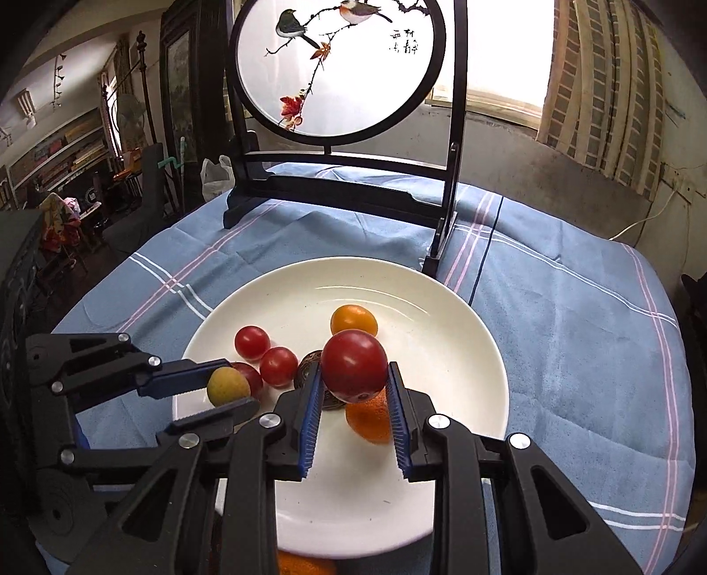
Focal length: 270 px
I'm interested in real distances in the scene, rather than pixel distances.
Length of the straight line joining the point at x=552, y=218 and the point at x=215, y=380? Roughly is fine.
57 cm.
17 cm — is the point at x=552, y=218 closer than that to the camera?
No.
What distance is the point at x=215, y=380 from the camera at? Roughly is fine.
13 cm.
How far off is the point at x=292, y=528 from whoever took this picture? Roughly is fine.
12 cm.
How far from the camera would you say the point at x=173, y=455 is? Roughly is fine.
5 cm.
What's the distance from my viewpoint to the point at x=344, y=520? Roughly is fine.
13 cm.
